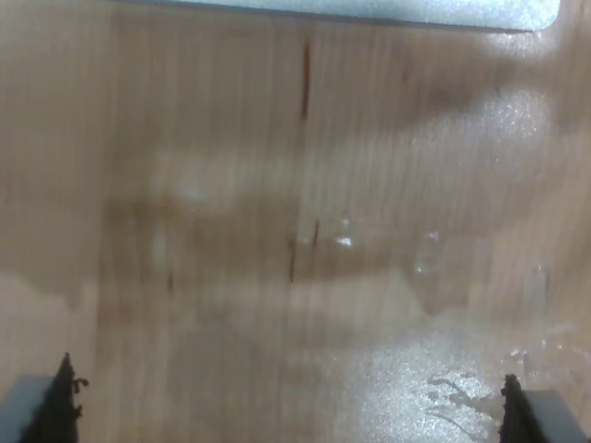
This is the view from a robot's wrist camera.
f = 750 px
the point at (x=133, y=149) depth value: 16 cm.
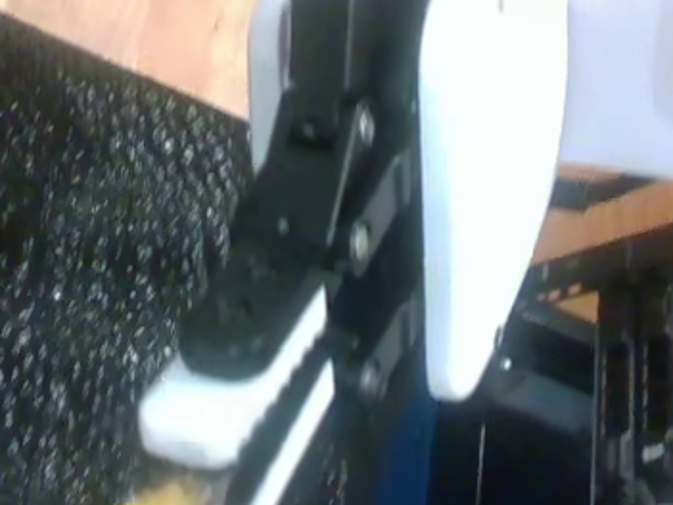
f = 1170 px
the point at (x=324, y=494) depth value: 65 cm.
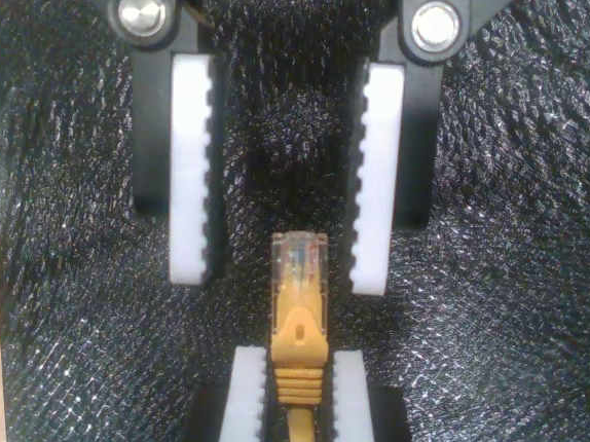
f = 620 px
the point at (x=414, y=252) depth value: 41 cm.
